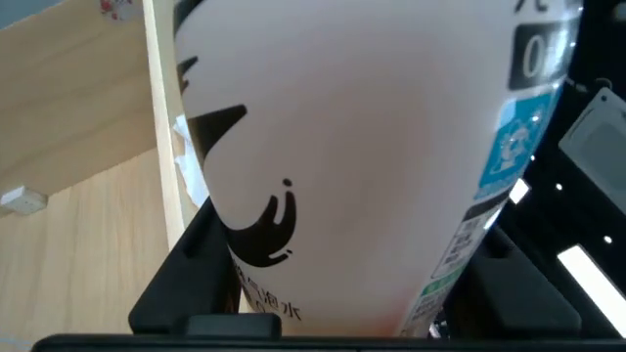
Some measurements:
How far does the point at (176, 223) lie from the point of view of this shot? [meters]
0.303
